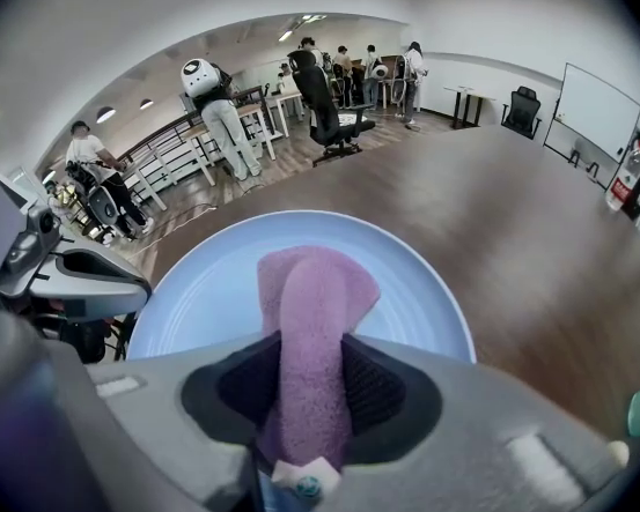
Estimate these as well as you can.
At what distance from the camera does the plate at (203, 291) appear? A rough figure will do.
around 6 inches
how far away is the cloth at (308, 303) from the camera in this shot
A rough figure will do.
around 4 inches
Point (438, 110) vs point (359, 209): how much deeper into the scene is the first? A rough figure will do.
around 105 inches
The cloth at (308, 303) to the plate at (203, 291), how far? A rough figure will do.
around 5 inches
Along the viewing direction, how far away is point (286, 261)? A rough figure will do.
around 5 inches
